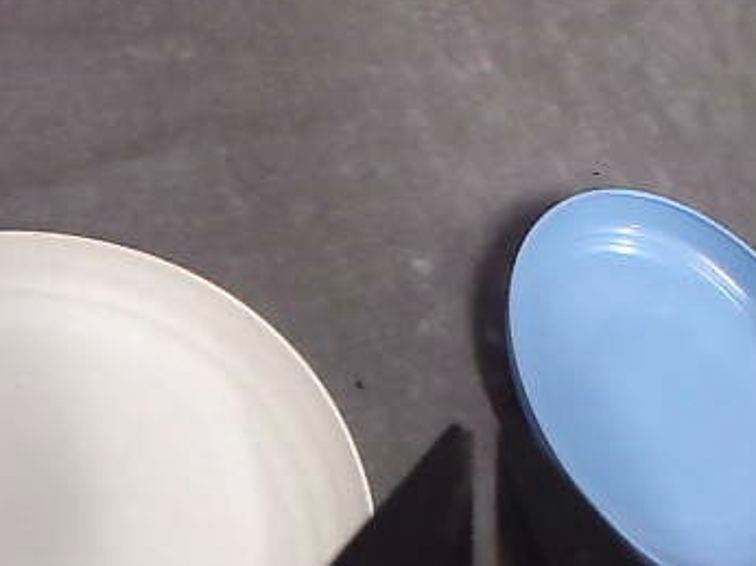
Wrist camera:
<question>Is it true that the blue plate near x=684, y=387 is anywhere but the left half of the image?</question>
<answer>yes</answer>
<question>Which half of the photo, left or right, would you crop off to keep the part of the white plate near x=60, y=466?</question>
<answer>right</answer>
